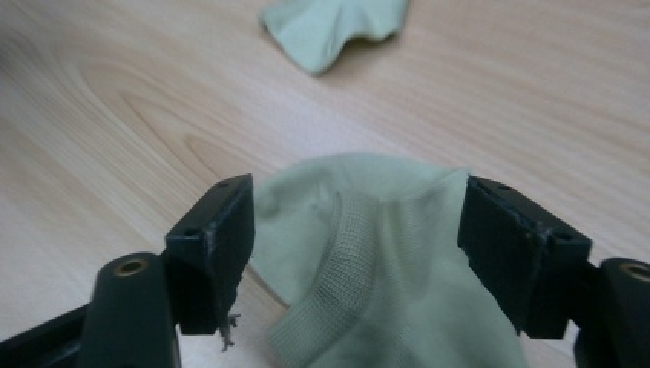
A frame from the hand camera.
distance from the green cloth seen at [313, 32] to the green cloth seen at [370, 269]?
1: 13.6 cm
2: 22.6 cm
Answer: 1
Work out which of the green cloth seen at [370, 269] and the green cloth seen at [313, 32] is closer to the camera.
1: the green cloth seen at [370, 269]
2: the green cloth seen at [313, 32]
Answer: 1
